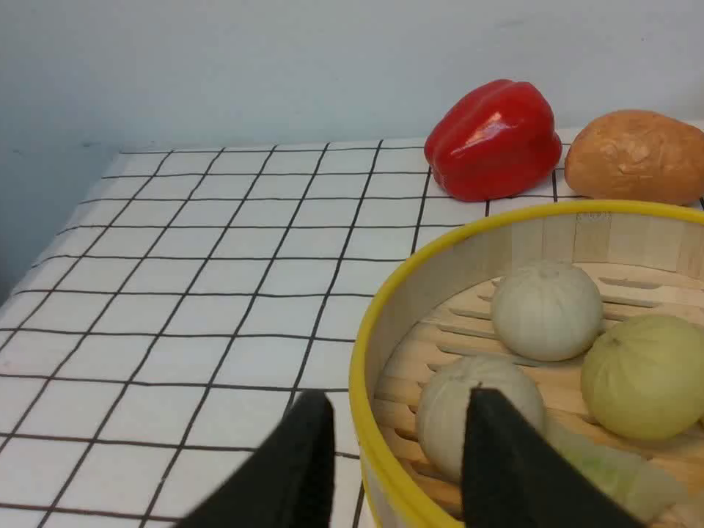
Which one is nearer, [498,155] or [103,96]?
[498,155]

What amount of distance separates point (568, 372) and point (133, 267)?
11.58 inches

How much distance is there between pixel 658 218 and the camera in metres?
0.315

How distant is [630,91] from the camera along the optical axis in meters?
0.527

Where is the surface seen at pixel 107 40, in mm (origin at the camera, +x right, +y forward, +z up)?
(-197, 552, 181)

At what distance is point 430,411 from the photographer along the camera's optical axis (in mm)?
245

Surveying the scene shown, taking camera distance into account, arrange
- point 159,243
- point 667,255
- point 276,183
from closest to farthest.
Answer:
point 667,255 → point 159,243 → point 276,183

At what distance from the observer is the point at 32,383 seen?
14.55 inches

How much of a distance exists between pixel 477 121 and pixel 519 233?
139 mm

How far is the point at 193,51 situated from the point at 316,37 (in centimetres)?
10.2

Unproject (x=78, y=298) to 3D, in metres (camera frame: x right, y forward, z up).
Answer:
(-0.172, 0.430, -0.022)

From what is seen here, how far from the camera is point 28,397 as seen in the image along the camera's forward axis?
0.361 m

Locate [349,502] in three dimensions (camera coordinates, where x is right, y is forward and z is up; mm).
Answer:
(-1, 284, -103)

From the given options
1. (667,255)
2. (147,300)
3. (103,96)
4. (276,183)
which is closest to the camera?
(667,255)

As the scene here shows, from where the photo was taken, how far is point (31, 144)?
2.032ft

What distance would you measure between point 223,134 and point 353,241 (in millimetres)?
209

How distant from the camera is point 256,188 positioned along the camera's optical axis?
522 millimetres

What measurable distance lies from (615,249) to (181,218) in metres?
0.308

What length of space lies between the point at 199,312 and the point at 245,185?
15.6cm

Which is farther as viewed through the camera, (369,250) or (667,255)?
(369,250)

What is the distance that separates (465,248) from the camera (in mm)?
322

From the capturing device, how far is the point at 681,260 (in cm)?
32.2
